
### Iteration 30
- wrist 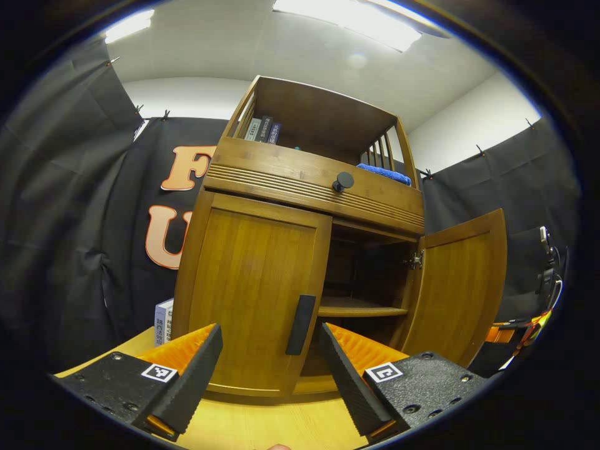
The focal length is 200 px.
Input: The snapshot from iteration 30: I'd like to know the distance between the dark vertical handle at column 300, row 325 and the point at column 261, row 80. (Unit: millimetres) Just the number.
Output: 897
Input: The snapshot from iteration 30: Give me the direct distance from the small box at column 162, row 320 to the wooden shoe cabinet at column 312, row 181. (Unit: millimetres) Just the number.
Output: 614

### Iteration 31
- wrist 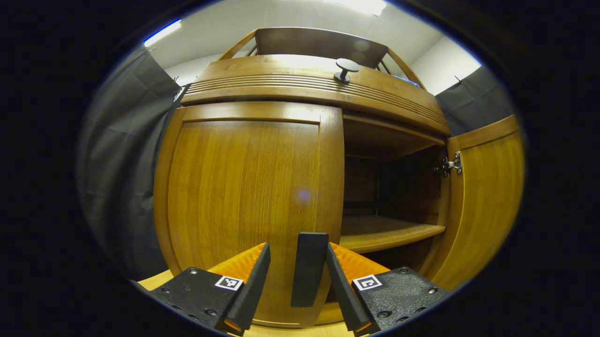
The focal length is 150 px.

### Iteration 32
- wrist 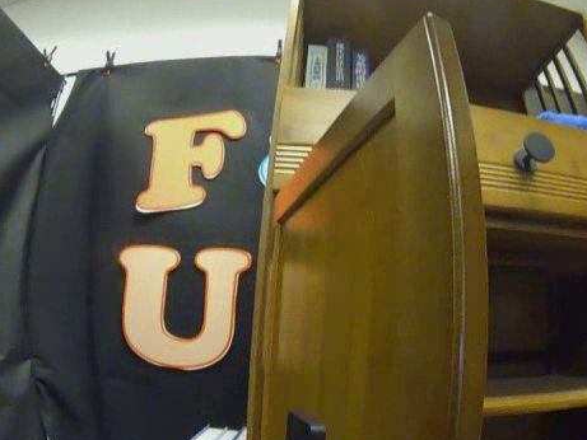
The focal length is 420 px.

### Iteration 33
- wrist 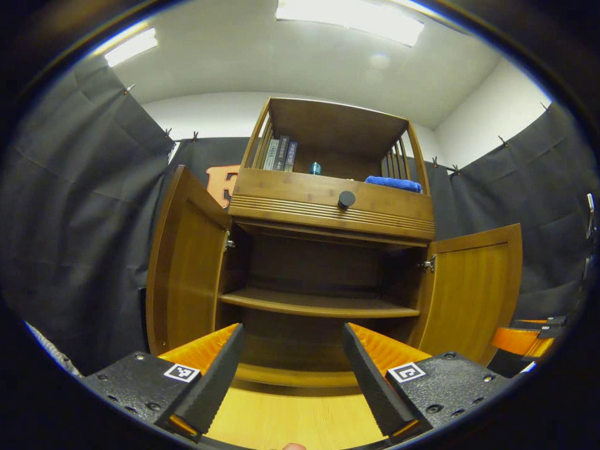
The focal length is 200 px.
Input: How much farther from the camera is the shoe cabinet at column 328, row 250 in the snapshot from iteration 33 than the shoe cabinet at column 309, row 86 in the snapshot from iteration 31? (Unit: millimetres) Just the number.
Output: 636
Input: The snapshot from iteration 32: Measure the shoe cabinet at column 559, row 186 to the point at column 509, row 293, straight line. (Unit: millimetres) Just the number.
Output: 408
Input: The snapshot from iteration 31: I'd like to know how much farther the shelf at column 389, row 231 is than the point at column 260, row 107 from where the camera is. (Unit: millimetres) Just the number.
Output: 42
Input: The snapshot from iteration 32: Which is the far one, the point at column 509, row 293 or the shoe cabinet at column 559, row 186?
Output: point at column 509, row 293
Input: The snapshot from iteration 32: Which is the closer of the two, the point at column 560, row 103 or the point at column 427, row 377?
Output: point at column 427, row 377
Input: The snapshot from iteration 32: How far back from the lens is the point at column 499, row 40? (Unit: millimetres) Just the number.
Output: 769
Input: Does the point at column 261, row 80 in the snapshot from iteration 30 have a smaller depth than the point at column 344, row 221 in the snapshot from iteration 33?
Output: No.
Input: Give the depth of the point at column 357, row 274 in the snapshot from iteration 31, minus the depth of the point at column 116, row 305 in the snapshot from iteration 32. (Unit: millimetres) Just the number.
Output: -836
